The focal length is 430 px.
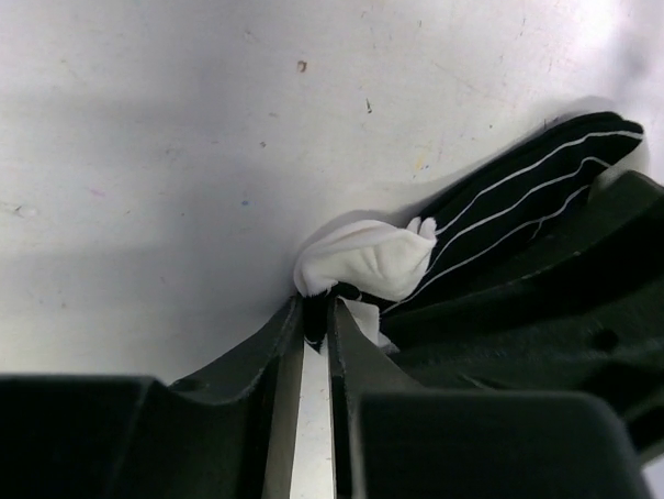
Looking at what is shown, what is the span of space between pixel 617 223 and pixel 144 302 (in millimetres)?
163

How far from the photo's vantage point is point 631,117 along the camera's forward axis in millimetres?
212

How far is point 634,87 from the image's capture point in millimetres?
202

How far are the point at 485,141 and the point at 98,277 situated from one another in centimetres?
14.0

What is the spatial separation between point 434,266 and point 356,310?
1.45 inches

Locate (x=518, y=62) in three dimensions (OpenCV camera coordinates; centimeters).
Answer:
(6.7, -6.8, 15.5)

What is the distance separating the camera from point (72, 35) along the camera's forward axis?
0.087 meters

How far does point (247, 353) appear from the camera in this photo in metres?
0.093

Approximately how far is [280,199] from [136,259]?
0.143ft

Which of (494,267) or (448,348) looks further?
(494,267)

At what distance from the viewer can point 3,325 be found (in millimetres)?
105

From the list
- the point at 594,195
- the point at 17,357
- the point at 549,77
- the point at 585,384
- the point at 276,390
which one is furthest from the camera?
the point at 594,195

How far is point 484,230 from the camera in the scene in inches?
6.80

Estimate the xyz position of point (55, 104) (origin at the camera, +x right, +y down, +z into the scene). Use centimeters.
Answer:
(-5.9, -3.1, 9.0)

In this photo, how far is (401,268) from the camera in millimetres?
147

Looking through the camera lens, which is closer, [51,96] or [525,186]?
[51,96]

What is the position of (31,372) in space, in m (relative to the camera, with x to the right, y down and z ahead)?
(-0.081, 0.033, 0.113)

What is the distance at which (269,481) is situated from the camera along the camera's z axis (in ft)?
0.261

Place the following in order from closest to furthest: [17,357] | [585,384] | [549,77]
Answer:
[17,357] → [585,384] → [549,77]

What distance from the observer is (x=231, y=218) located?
12.4 centimetres

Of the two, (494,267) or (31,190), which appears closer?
(31,190)

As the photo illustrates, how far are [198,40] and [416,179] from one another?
8.7cm

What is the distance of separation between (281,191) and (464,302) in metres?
0.084
